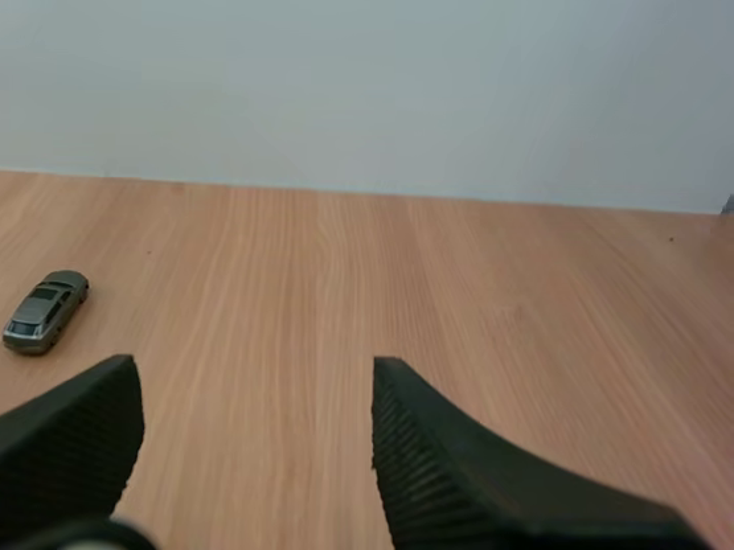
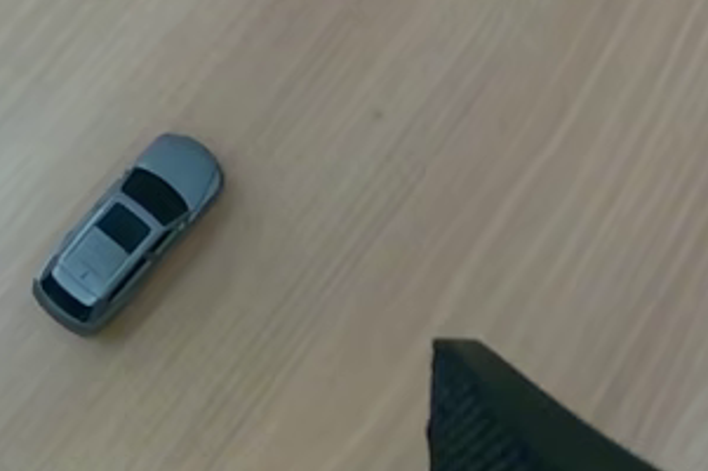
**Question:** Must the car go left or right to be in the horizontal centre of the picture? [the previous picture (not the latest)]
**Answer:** right

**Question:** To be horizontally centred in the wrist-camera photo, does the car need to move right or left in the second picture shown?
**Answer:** right

